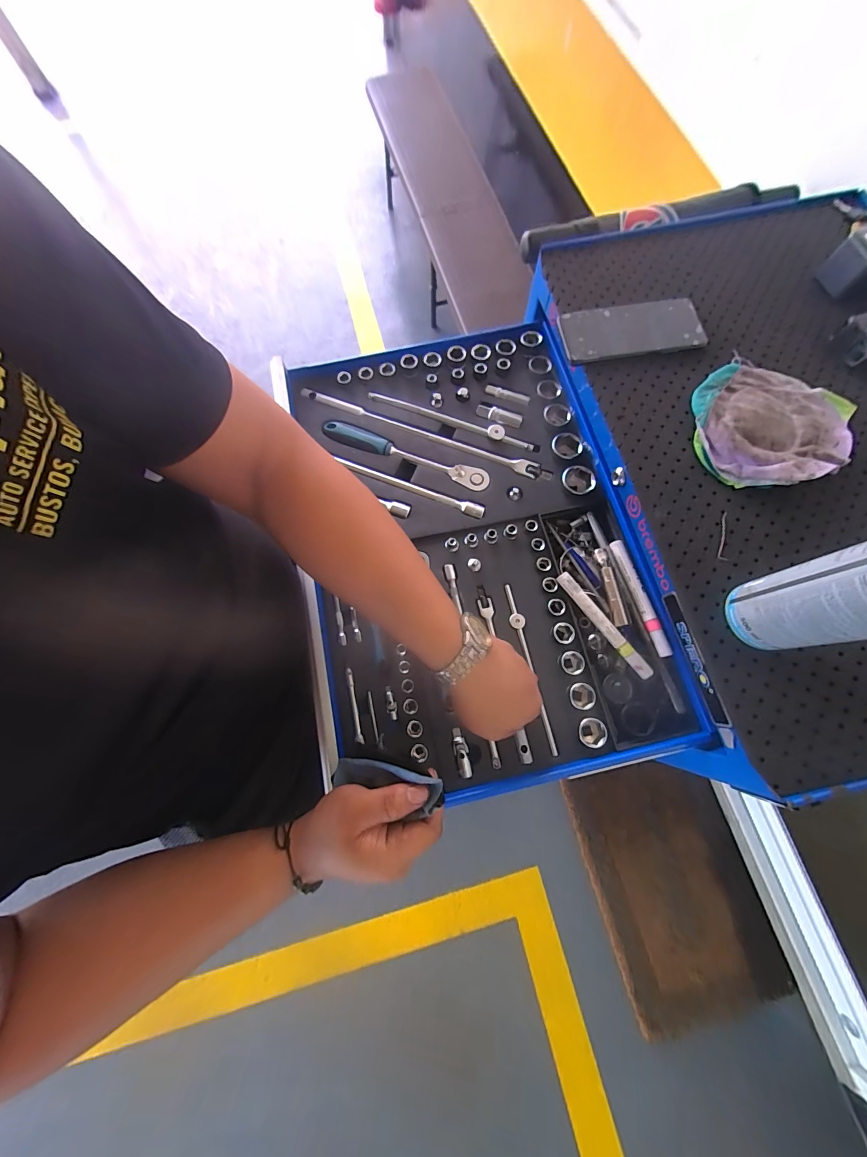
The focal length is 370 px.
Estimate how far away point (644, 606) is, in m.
0.425
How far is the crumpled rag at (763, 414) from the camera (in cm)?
39.6
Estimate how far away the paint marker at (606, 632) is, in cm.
42.3
